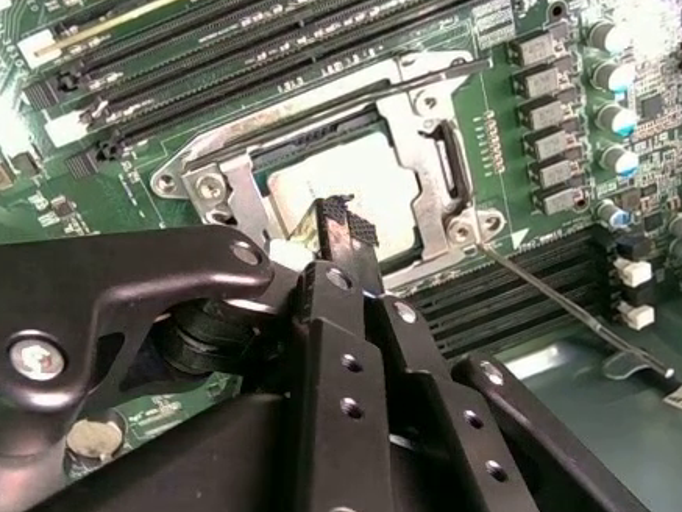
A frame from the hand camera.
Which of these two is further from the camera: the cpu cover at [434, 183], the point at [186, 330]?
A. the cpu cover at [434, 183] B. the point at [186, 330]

A.

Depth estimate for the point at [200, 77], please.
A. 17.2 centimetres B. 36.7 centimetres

A.

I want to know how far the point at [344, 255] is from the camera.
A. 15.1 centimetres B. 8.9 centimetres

A.

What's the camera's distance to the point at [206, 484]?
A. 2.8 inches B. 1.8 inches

A.

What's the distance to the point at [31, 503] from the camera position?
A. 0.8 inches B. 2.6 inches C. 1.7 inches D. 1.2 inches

B.

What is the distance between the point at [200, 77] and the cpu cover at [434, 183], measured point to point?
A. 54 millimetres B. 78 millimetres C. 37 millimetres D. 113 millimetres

B.

